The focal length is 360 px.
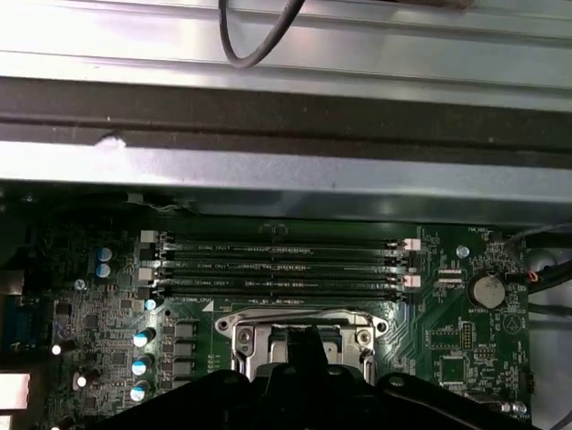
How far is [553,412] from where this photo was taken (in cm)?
23.6

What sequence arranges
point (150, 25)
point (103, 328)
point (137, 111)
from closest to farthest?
point (137, 111) → point (103, 328) → point (150, 25)

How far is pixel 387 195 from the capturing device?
72 mm

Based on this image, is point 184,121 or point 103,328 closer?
point 184,121

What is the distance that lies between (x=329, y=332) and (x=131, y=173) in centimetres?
17.1

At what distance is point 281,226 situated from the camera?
0.22 metres

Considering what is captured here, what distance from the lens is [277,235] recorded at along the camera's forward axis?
218 millimetres

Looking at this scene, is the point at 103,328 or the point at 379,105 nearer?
the point at 379,105

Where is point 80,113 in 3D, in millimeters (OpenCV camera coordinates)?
(-38, -19, 65)

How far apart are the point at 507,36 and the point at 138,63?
26.9cm

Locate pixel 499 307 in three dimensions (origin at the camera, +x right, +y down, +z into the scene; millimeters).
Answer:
(135, 59, 225)

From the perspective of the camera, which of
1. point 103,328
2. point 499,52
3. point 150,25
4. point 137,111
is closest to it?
point 137,111

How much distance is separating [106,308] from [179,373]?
0.06m

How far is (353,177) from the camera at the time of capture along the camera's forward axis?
0.229ft

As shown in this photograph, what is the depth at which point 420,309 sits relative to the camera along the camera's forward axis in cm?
22.2

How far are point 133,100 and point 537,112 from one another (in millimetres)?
79

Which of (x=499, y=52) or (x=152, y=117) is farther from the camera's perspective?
(x=499, y=52)

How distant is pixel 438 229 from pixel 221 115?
196 mm

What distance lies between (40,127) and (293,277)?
6.56 inches

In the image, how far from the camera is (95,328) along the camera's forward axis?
205 millimetres

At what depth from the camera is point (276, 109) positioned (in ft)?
0.22

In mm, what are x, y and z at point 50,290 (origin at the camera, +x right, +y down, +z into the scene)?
(-136, 44, 204)

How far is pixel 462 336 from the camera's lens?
0.729ft
